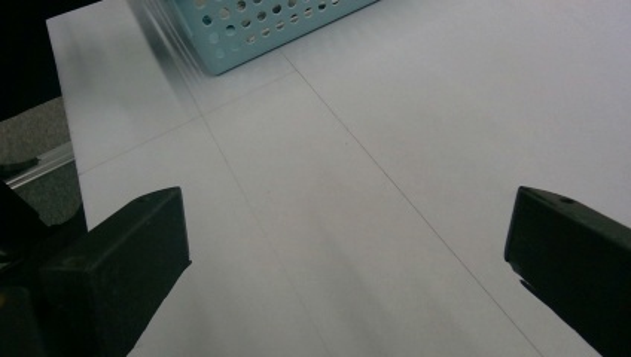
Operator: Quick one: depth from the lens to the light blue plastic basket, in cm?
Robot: 26.8
